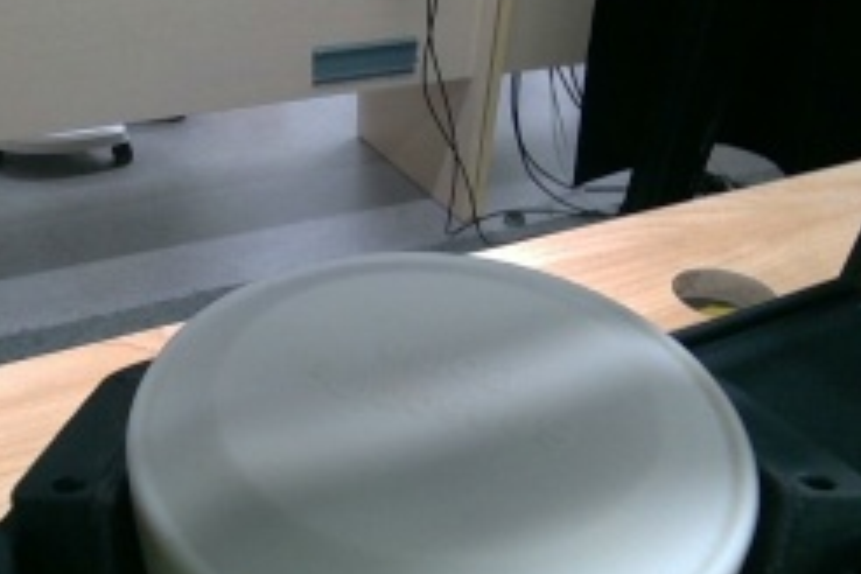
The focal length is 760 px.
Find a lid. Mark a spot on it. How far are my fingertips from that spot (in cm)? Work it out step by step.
Where the fingertips would meet: at (387, 415), depth ≈ 11.4 cm
Lid: at (442, 470), depth ≈ 7.1 cm
Forward = object depth - fingertip depth = 7.1 - 11.4 = -4.3 cm
Right of the fingertips ≈ 0.2 cm
Down from the fingertips ≈ 0.2 cm
Straight-line distance = √(forward² + right² + down²) = √((-4.3)² + 0.2² + 0.2²) = 4.3 cm
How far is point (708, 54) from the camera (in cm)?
117.8
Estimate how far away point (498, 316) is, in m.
0.09
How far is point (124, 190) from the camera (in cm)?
214.1
